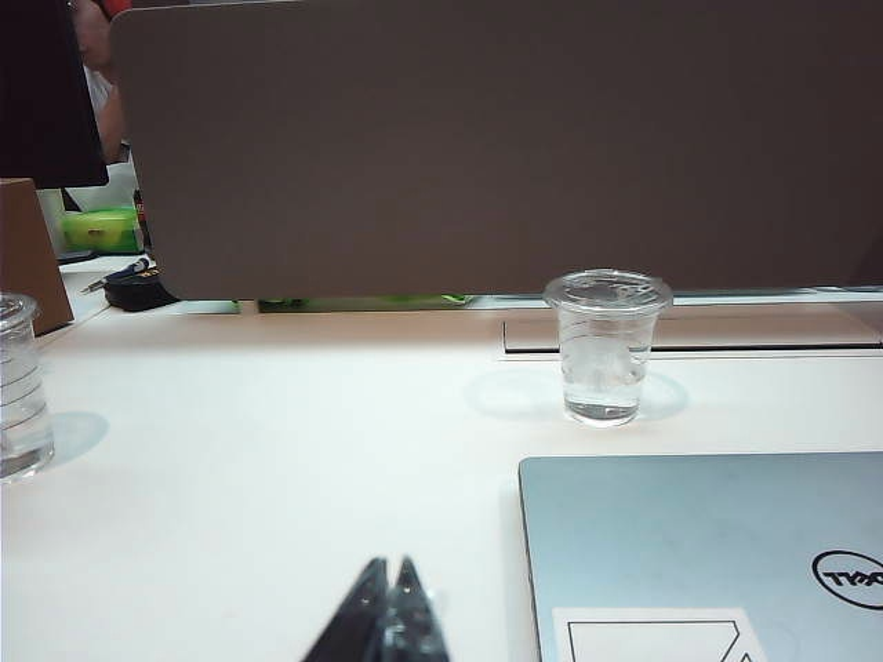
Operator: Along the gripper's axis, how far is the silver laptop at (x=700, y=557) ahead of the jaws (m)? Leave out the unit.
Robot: 0.166
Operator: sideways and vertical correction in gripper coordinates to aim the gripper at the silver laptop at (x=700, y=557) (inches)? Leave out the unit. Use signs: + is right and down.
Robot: 5.3, 7.1
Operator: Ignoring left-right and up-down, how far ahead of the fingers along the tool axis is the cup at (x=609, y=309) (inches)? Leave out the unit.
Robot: 13.4
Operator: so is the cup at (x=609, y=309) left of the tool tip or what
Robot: nope
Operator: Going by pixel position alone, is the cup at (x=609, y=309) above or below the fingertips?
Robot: above
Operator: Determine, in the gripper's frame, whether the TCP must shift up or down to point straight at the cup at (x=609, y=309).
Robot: down
